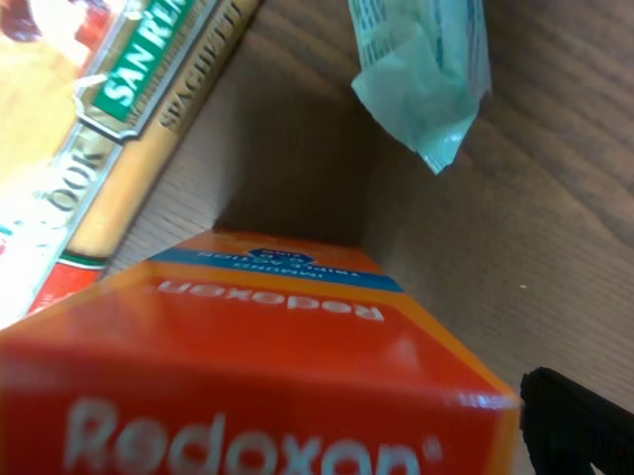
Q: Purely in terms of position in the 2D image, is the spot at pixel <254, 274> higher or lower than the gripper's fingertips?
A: higher
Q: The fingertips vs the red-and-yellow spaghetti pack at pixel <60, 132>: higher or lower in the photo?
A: lower
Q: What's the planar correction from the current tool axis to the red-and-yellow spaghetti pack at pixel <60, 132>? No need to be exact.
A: left by 9 cm, up by 4 cm
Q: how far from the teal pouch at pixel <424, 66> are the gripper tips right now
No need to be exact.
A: 10 cm
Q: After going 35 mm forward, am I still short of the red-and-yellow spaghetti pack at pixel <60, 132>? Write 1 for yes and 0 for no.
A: 1
